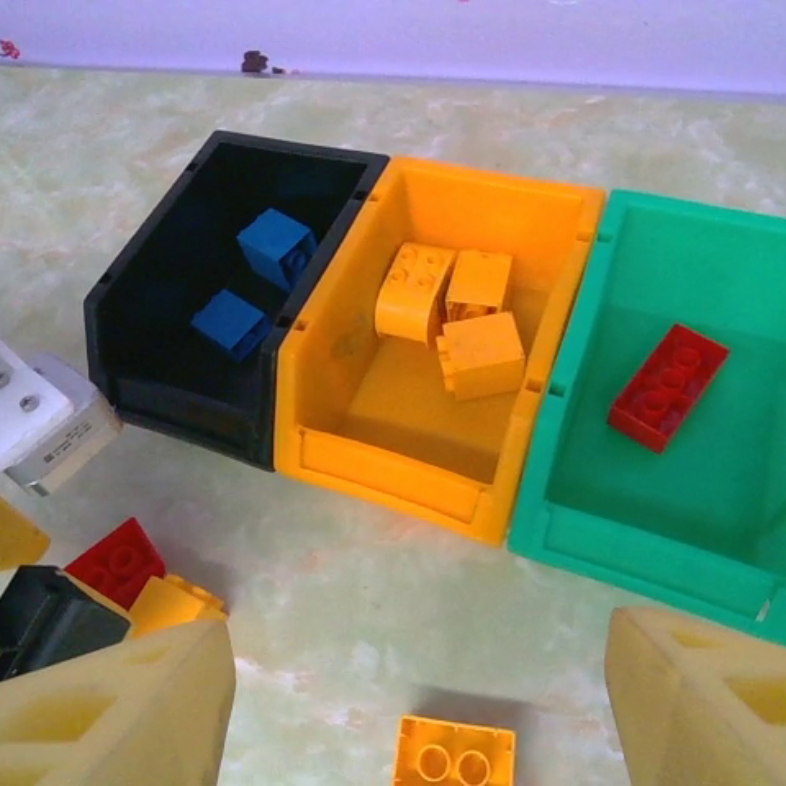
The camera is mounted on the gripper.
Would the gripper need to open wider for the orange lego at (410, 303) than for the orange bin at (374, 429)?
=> No.
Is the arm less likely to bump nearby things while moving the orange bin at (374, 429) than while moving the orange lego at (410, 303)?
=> No.
